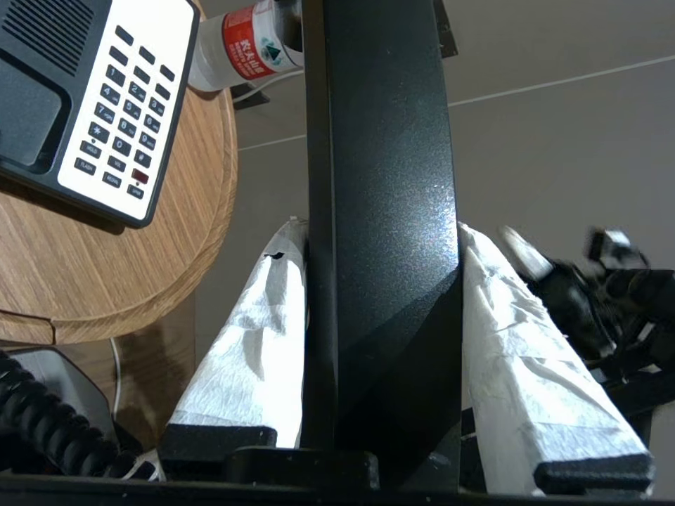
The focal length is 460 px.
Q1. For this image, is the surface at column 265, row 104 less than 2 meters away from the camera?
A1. Yes.

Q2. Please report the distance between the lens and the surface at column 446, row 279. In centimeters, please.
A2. 9.8 centimeters.

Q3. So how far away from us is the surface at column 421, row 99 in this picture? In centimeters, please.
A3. About 10.3 centimeters.

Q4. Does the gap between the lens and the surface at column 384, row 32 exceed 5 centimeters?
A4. Yes.

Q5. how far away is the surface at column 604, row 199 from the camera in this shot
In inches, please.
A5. I'd say 35.0 inches.

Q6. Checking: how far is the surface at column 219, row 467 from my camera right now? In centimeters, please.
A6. Somewhere near 6.0 centimeters.

